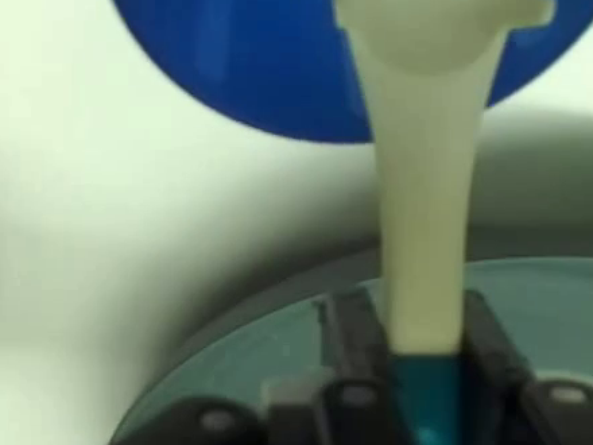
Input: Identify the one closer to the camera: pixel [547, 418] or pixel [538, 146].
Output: pixel [547, 418]
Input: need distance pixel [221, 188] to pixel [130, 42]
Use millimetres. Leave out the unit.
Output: 53
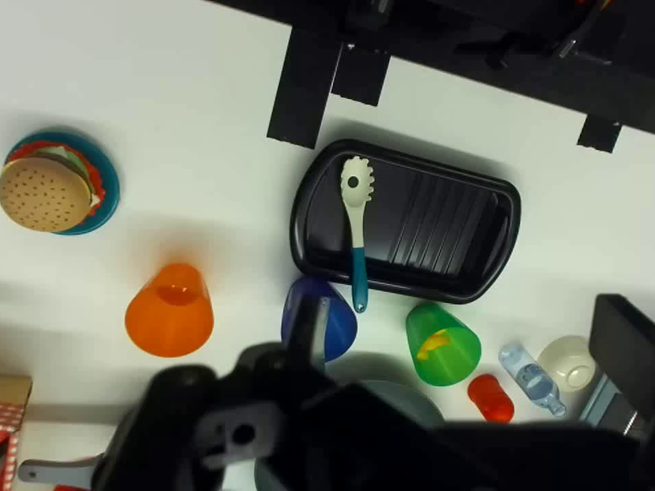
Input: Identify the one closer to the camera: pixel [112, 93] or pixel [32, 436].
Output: pixel [112, 93]
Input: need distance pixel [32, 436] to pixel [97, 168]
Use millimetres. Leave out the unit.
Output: 328
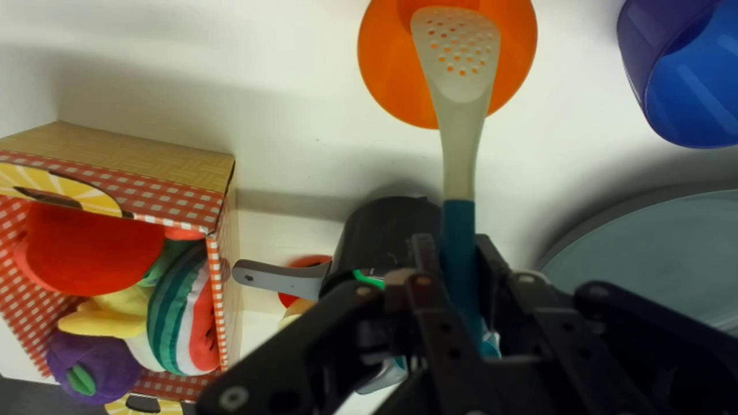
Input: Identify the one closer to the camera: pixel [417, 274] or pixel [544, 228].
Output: pixel [417, 274]
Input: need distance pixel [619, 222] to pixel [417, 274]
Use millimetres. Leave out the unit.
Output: 281
